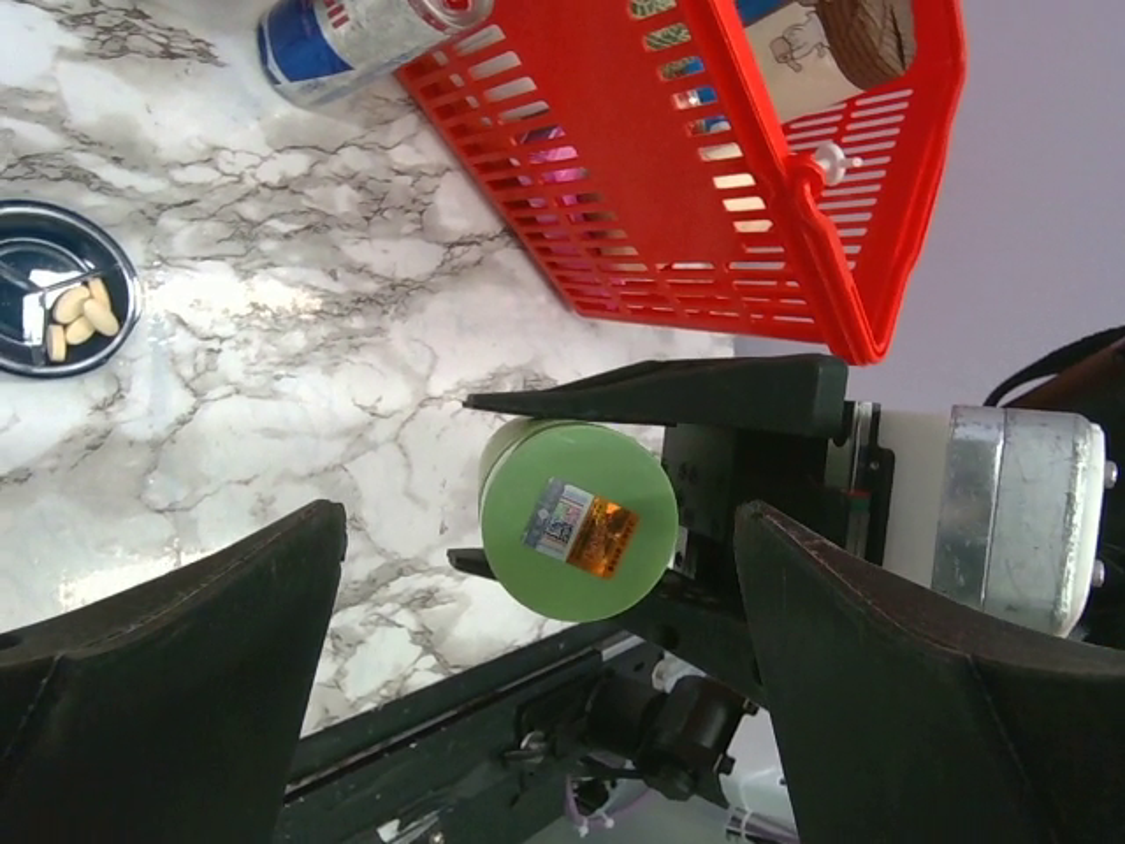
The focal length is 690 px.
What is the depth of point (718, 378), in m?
0.196
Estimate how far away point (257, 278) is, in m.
0.372
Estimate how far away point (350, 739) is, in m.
0.436
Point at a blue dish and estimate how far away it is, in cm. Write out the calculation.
Pixel: (111, 243)
Edge pixels: (69, 210), (69, 377)
Span in pixels = 377 − 210 = 167 px
Actual span ≈ 7.2 cm
Distance = focal length × actual span ÷ span in pixels = 690 × 7.2 ÷ 167 = 29.7 cm
